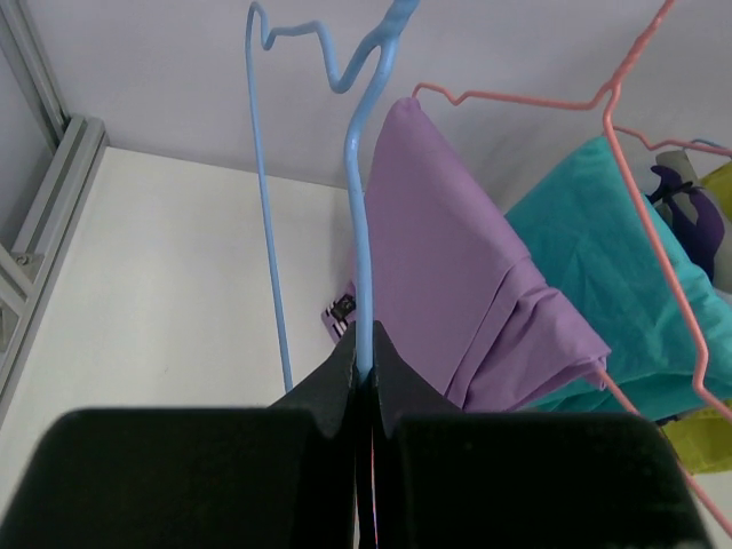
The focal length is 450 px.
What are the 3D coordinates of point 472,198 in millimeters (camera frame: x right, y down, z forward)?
(81, -63, 353)

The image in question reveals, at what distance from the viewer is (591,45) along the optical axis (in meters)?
0.538

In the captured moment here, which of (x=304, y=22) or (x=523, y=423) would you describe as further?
(x=304, y=22)

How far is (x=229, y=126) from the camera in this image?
0.636 metres

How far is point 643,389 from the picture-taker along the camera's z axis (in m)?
0.384

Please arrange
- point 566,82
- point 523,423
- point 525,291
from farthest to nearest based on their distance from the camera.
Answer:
1. point 566,82
2. point 525,291
3. point 523,423

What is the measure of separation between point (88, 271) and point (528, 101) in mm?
614

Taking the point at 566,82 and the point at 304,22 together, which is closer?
the point at 304,22

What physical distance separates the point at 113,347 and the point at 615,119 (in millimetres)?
726

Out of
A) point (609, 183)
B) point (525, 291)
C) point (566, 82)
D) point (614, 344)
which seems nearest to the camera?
point (525, 291)

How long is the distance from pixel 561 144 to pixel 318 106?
0.365 m

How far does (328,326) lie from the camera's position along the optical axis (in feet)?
1.929

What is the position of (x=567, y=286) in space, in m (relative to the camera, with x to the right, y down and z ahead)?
(0.196, 0.008, 0.440)

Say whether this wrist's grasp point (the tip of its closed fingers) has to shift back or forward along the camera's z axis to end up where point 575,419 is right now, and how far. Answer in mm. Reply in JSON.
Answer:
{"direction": "back", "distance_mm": 115}

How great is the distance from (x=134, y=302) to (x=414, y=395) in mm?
549

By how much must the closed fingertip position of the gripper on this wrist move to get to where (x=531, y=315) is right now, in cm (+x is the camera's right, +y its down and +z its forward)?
(11.2, 0.8, 15.5)

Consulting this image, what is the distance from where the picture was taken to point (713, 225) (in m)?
0.431

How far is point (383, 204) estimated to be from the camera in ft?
1.463

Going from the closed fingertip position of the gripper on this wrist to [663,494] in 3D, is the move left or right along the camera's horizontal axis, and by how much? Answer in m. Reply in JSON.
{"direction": "right", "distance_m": 0.022}

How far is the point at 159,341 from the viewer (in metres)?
0.530

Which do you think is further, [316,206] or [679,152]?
[316,206]

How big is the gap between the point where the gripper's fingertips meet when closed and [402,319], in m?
0.298

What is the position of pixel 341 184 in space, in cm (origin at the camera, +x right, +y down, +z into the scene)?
(-4.7, -15.3, 73.5)

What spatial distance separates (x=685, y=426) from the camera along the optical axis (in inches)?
22.11

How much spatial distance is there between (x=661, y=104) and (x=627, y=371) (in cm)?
44.2

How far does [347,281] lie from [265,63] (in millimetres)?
301

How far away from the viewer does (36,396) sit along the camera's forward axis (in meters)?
0.469
